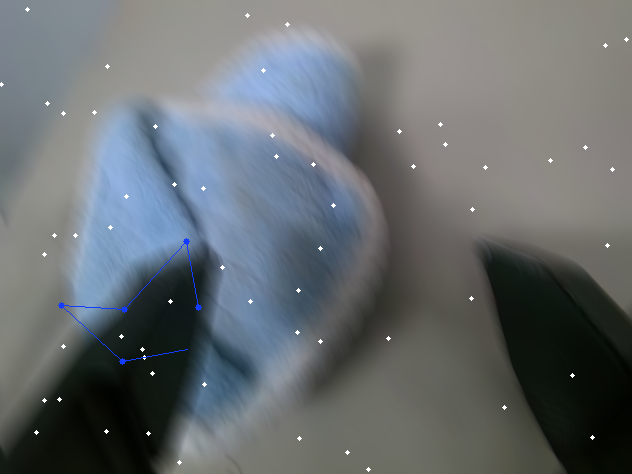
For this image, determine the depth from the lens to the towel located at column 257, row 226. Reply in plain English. I'd say 11.8 centimetres.
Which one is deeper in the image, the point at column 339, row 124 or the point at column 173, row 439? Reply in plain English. The point at column 339, row 124 sits farther back.
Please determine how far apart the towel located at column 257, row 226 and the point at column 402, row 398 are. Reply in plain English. Somewhere around 6.2 centimetres.
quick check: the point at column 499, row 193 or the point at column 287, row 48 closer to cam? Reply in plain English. That would be the point at column 499, row 193.
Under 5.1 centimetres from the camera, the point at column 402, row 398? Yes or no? no
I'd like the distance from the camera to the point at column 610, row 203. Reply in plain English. The depth is 9.0 centimetres.
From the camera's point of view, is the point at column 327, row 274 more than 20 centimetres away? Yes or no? no
